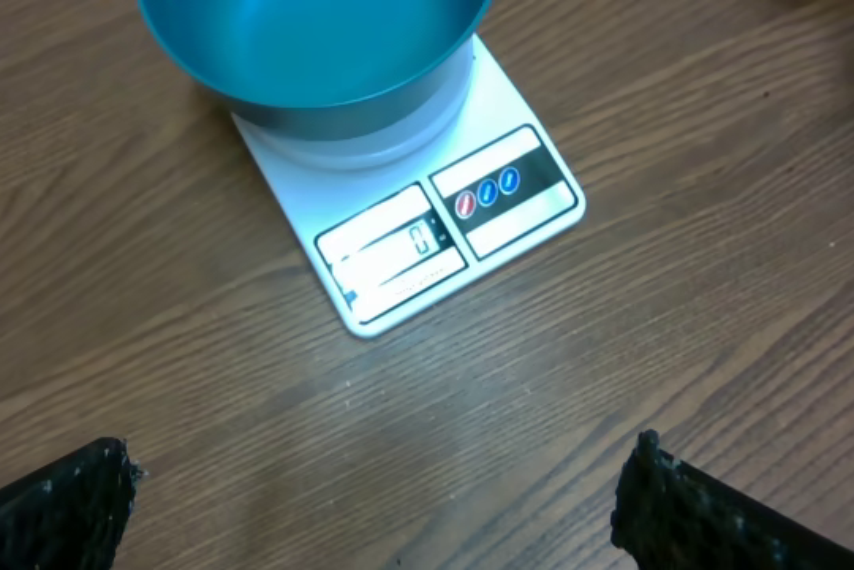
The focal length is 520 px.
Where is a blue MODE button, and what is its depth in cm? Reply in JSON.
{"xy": [510, 174], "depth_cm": 28.7}
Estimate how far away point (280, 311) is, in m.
0.293
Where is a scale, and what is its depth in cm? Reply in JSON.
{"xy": [418, 203], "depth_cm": 28.3}
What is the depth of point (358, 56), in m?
0.290
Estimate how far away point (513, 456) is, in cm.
27.0
